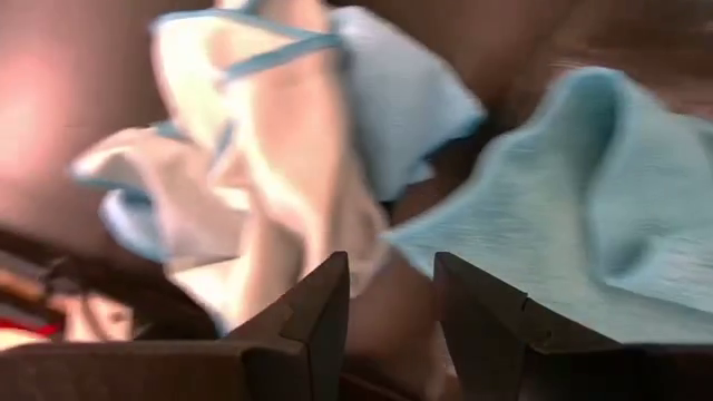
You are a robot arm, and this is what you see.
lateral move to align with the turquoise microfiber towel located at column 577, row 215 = 7.8 cm right
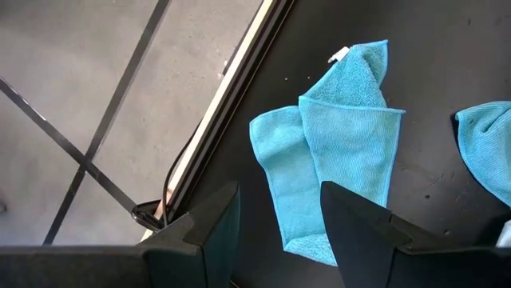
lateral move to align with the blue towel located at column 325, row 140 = 7.5 cm right
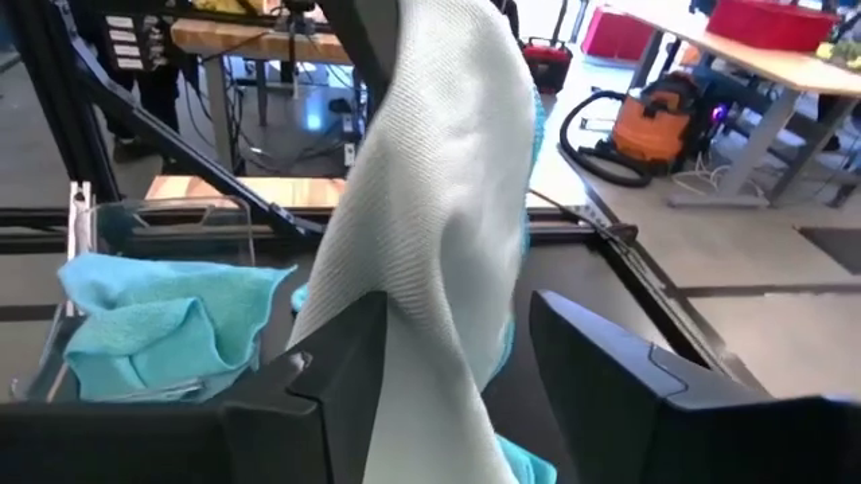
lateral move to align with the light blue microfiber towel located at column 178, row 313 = 23.8 cm left
